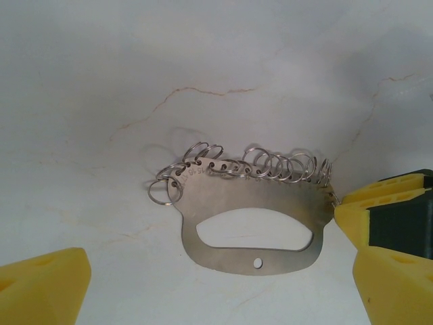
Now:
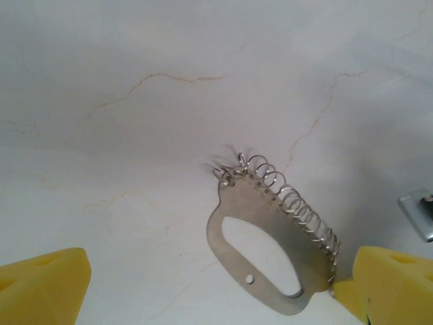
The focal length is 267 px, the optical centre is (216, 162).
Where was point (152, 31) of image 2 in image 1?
[178, 39]
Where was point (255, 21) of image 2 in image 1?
[290, 22]
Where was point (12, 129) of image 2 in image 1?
[28, 159]
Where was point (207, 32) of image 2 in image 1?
[238, 37]
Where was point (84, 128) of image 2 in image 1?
[105, 154]
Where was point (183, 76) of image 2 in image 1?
[212, 89]
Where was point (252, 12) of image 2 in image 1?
[287, 12]
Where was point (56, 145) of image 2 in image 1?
[76, 175]
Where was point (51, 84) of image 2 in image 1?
[70, 105]
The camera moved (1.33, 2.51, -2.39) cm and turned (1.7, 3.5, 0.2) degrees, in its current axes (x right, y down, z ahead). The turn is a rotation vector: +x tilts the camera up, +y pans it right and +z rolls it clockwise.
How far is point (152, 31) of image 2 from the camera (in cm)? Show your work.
In image 1: (178, 39)
Lens distortion: small
Corrected for the turn = (178, 39) rotated by (-1.7, -3.5, -0.2) degrees = (161, 47)
Shift in y = 47 - 31 = 16 px
Pixels from centre = 47 - 162 = -115 px
Depth = (focal length * move down - pixels from centre * move ahead) / shift = (267 * 2.51 - (-115) * (-2.39)) / 16 = (670.17 - 274.85) / 16 = 395.32 / 16 = 24.7 cm
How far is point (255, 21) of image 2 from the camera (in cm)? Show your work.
In image 1: (290, 22)
Lens distortion: small
Corrected for the turn = (290, 22) rotated by (-1.7, -3.5, -0.2) degrees = (271, 34)
Shift in x = 271 - 255 = 16 px
Pixels from centre = 271 - 216 = 55 px
Depth = (focal length * move right - pixels from centre * move ahead) / shift = (267 * 1.33 - 55 * (-2.39)) / 16 = (355.11 - (-131.45)) / 16 = 486.56 / 16 = 30.4 cm
